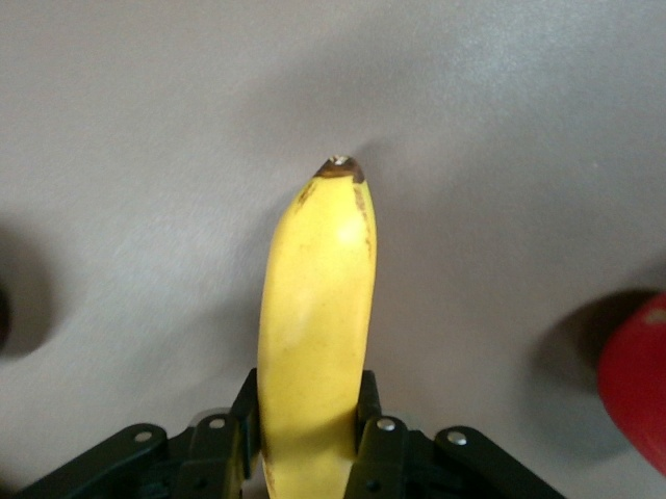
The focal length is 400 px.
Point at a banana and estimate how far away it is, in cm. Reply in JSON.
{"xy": [323, 257], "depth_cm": 12.3}
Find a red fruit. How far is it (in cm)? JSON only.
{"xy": [632, 363], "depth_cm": 14.6}
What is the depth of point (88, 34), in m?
0.15
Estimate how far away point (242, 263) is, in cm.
17.1
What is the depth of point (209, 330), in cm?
17.6
